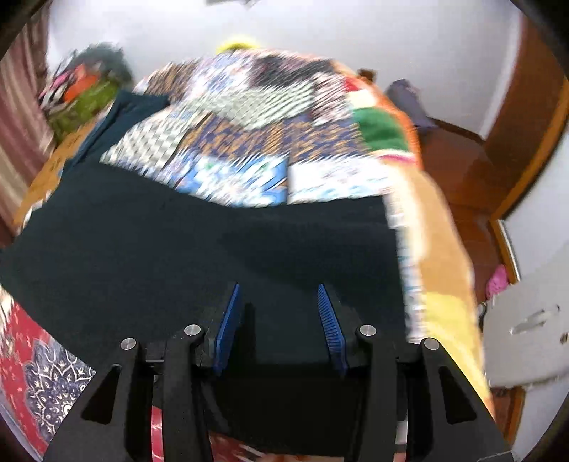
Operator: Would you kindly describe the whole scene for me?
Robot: A dark gripper with blue-tipped fingers reaches over a bed covered in a colourful patchwork of printed fabrics. A large dark cloth is spread across the near part of the bed. Pale walls, a brown floor and a wooden frame can be seen in the background.
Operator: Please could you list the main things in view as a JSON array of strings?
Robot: ["gripper fingers", "dark cloth", "patchwork bed cover", "brown floor", "pale wall", "wooden frame", "curtain"]
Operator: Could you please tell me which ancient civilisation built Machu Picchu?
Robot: Machu Picchu was built by the Inca civilisation.
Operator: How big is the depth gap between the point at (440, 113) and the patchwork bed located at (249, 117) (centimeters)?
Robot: Around 83.5cm
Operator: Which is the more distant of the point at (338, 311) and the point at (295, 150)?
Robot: The point at (295, 150)
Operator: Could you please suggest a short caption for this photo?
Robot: Gripper above a cloth-covered bed
